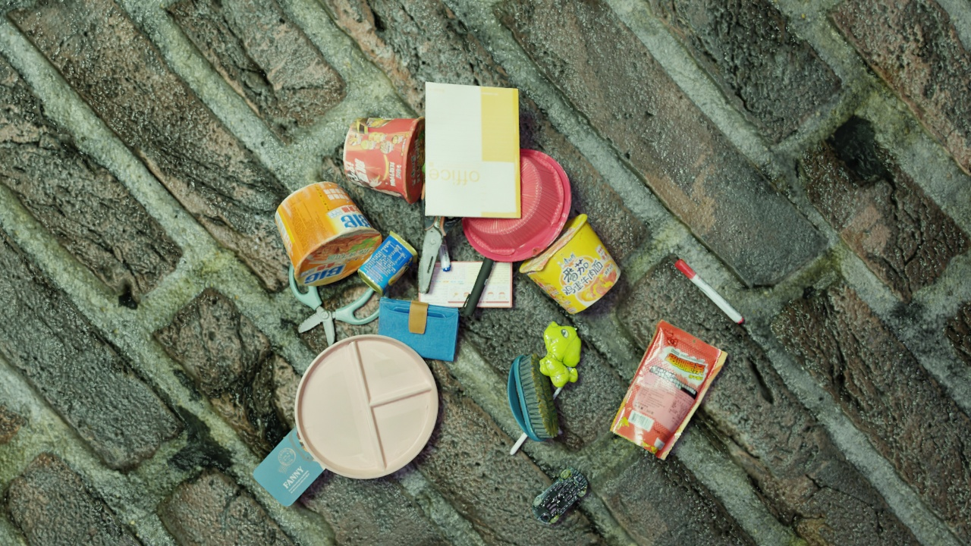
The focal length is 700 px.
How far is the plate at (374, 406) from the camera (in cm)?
112.4
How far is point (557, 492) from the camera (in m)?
1.15
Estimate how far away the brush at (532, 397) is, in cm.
114.8
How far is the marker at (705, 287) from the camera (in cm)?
116.0
